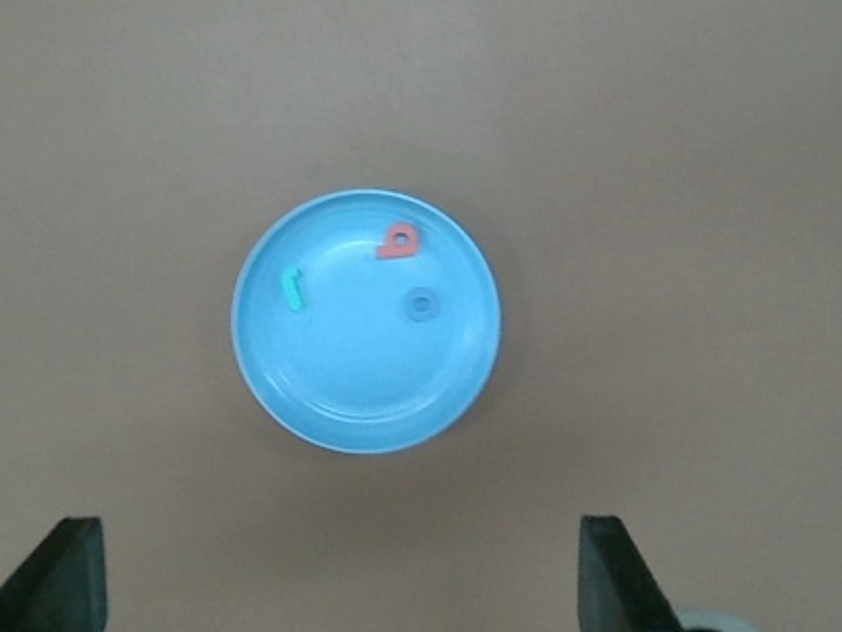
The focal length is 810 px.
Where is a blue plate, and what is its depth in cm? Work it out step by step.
Location: (369, 350)
Opposite edges: (231, 321), (500, 321)
Span in the image = 500 - 231 = 269 px
Actual span ≈ 19.9 cm
Depth = focal length * actual span / span in the image = 810 * 19.9 / 269 = 59.9 cm
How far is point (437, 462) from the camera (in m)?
0.630
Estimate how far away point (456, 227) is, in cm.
59.7
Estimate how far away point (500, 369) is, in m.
0.627
